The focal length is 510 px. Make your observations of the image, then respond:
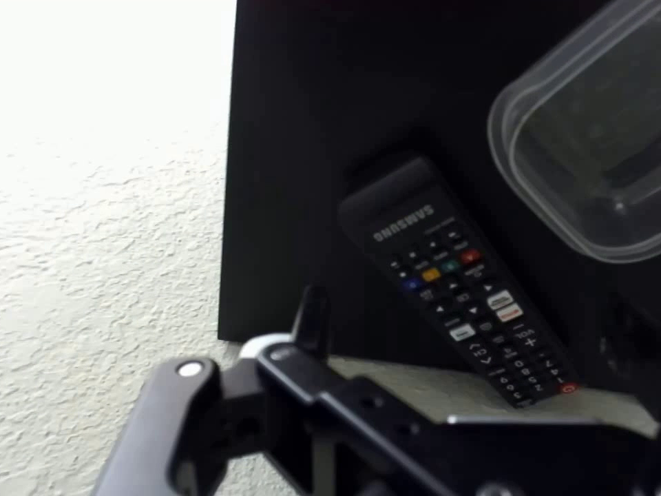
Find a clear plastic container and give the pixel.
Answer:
(619, 227)

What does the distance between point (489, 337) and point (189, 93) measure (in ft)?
1.113

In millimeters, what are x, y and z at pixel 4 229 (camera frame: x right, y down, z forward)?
(-189, -11, 309)

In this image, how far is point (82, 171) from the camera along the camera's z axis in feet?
1.167

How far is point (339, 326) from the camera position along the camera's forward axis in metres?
0.262

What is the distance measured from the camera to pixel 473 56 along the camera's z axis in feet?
0.543

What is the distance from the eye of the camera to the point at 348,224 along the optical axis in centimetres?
19.4

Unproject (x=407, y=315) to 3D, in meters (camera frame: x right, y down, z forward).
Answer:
(0.039, 0.034, 0.253)

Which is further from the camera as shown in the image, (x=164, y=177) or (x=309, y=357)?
(x=164, y=177)

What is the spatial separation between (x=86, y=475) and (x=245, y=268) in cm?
10.8

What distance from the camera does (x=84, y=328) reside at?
27.2 cm

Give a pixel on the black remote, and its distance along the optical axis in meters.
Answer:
[454, 297], 0.214 meters

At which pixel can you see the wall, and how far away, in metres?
[76, 275], 0.295 metres

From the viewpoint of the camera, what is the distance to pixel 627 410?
285 mm

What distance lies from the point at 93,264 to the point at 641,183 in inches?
11.16

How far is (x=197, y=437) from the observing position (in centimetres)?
9.2

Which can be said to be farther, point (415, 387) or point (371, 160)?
point (415, 387)

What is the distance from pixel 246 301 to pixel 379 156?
105 mm

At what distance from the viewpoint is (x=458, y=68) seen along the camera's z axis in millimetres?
169

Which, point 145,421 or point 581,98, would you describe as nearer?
point 145,421
